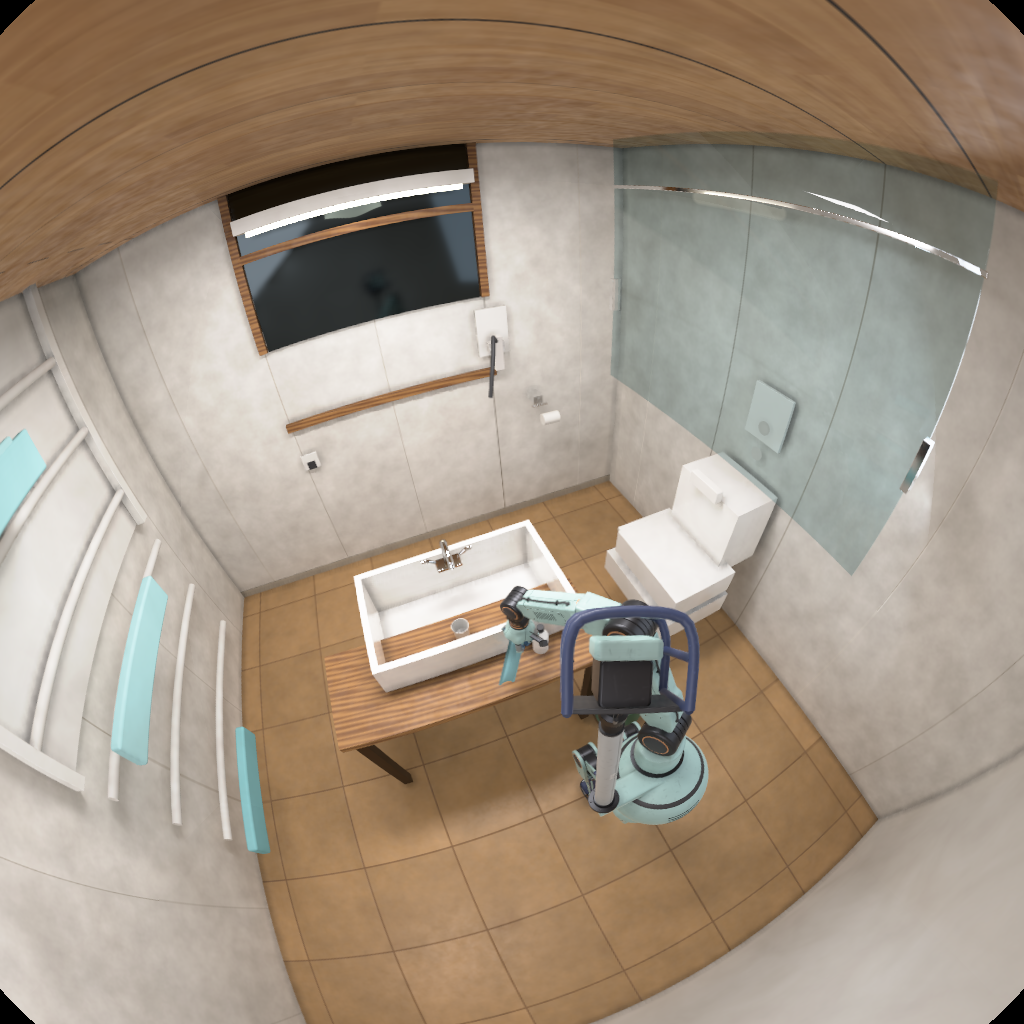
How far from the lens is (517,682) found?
1.39 m

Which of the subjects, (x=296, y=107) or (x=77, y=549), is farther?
(x=77, y=549)

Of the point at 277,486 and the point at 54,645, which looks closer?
the point at 54,645

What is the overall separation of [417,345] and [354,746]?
1.92 meters

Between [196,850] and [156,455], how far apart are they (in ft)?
6.72

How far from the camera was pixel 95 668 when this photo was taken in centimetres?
95.5

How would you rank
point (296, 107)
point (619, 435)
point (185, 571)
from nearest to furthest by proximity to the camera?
point (296, 107)
point (185, 571)
point (619, 435)

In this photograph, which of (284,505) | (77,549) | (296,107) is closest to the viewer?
(296,107)

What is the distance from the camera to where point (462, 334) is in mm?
2172

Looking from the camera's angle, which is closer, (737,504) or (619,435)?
(737,504)

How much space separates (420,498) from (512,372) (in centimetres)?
101.9

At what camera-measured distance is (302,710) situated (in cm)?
202.9

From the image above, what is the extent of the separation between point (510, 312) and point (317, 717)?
2524 mm

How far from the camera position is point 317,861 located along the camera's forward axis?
139.4 centimetres

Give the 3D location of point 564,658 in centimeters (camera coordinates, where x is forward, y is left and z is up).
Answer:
(57.4, -7.5, -20.9)

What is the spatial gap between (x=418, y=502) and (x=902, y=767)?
10.589ft

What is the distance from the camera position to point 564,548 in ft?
9.34

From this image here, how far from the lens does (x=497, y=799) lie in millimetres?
1675

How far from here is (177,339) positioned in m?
1.52

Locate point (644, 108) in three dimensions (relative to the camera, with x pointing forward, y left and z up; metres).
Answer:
(0.817, -0.403, 1.227)

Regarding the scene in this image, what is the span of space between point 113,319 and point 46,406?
0.69m

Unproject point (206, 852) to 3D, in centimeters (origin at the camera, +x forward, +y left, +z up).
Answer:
(104.2, 131.6, -146.6)

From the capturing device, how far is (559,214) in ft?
6.22
